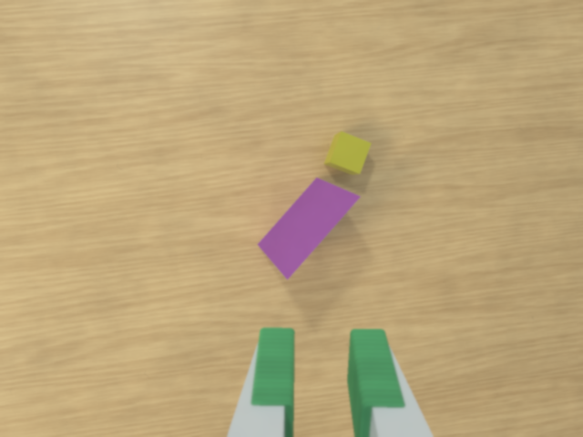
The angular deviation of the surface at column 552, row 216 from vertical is 90°.
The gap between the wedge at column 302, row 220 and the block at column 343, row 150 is 1.4 cm.
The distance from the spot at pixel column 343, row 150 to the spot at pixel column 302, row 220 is 7.0 cm.
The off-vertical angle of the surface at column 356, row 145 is 90°.
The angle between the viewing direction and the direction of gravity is 7°.
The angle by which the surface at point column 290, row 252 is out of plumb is 16°.
